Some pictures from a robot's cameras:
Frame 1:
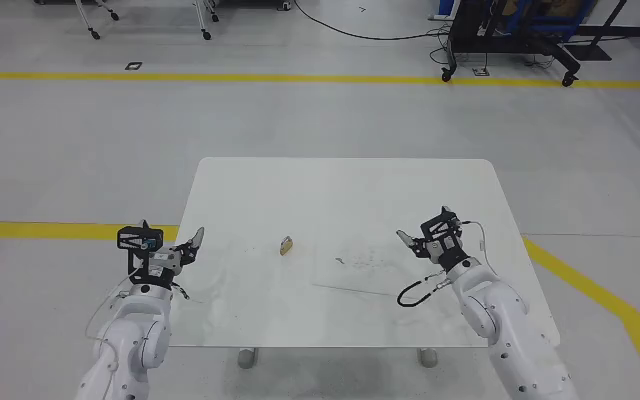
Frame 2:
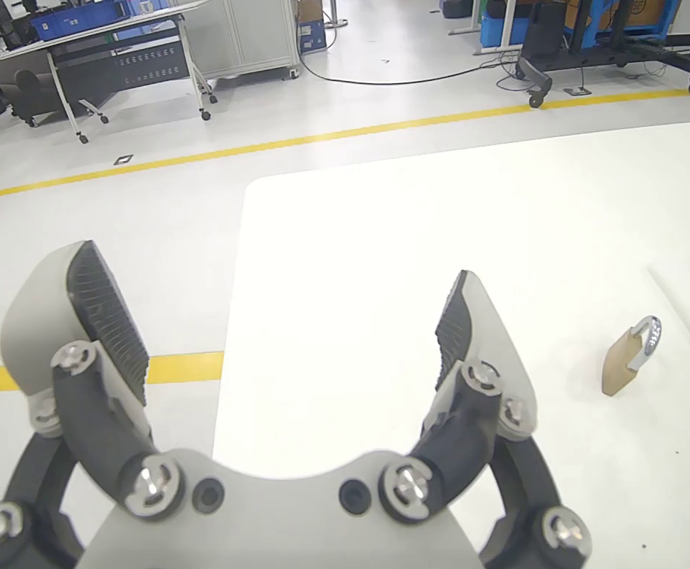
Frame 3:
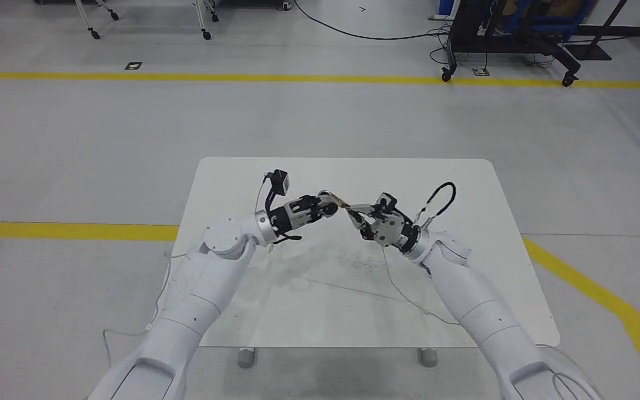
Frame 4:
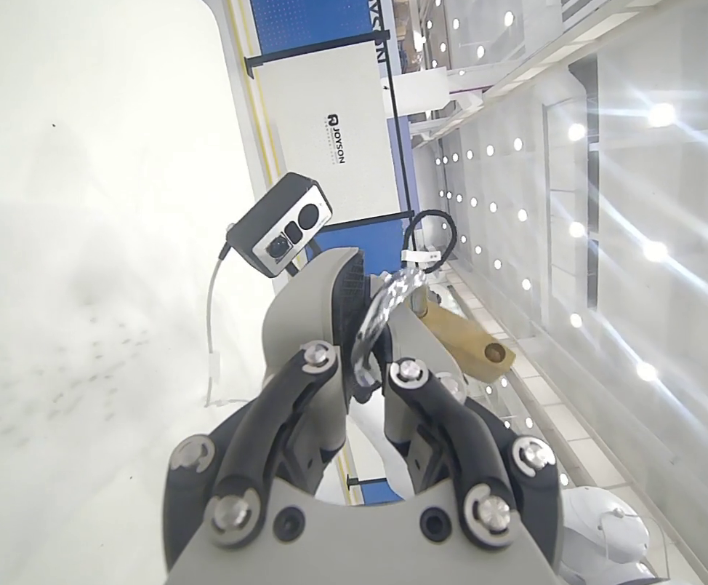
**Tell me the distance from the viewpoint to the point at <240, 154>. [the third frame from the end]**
202.5 cm.

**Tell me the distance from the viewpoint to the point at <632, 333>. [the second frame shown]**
28.1 cm.

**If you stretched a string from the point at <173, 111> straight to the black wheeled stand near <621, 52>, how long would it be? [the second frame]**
315.1 cm.

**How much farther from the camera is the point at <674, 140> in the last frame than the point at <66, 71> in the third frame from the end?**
82.2 cm.

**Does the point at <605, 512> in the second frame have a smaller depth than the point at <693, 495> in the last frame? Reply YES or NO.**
YES.

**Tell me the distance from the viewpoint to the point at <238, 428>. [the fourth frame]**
7.8 cm.

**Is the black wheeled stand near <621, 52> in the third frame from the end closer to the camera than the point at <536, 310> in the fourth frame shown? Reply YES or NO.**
YES.

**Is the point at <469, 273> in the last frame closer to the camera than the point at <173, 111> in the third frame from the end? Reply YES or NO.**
NO.

